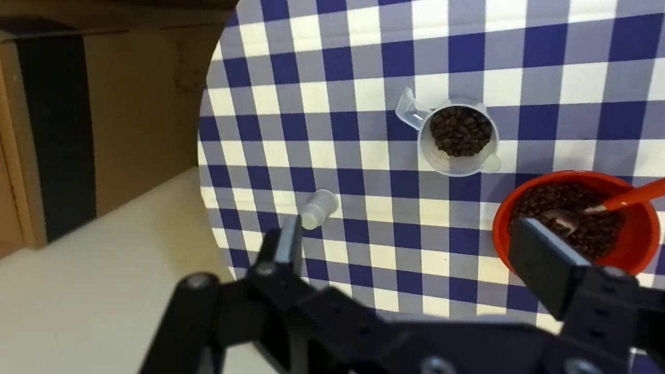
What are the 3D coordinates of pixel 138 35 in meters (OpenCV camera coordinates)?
(-0.531, -0.419, 1.050)

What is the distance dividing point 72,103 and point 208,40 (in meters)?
0.519

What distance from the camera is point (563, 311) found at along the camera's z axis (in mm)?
120

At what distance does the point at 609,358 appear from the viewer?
7.4 cm

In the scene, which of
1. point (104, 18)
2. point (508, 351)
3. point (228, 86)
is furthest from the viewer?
point (104, 18)

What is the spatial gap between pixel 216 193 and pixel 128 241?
0.654m

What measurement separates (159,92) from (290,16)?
2.845ft

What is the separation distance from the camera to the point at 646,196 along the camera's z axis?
0.382 meters

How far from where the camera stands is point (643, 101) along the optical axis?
0.408m

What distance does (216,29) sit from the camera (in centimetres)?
133.6

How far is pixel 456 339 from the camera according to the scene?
0.090 m

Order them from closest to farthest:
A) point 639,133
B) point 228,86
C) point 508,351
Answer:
point 508,351 → point 639,133 → point 228,86

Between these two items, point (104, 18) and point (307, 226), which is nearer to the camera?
point (307, 226)

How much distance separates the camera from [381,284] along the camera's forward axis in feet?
2.113

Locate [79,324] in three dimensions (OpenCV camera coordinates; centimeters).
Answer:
(-60.1, 32.8, 91.0)

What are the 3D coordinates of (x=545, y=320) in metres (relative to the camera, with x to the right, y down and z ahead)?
(0.309, 0.193, 0.552)

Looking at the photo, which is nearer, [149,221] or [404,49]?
[404,49]

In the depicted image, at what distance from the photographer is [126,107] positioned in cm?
113.5

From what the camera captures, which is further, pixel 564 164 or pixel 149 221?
pixel 149 221

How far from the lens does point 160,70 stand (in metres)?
1.184

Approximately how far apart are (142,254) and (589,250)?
111.4 cm

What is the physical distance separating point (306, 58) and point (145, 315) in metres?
0.786

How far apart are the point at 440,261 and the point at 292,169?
10.73 inches
